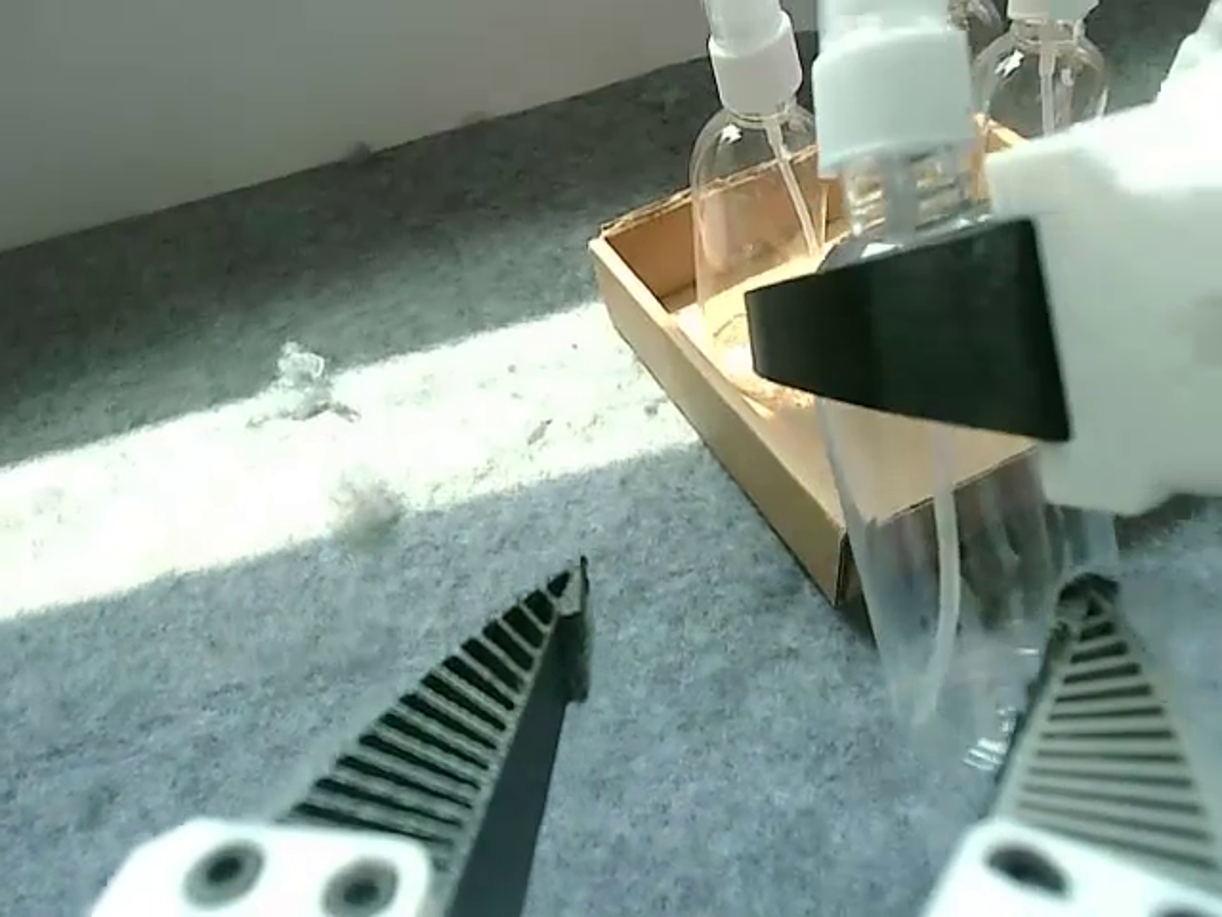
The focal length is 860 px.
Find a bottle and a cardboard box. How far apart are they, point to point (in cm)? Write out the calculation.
Bottle: pixel (757, 190), depth ~ 25.2 cm
Cardboard box: pixel (770, 447), depth ~ 24.0 cm
Offset in the image plane ~ 7.5 cm
Depth offset = 25.2 - 24.0 = 1.2 cm
Total distance = sqrt(offset in the image plane**2 + depth offset**2) = sqrt(7.5**2 + 1.2**2) = 7.6 cm
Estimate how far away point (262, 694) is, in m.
0.264
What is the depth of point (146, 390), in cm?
35.8
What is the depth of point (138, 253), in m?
0.420
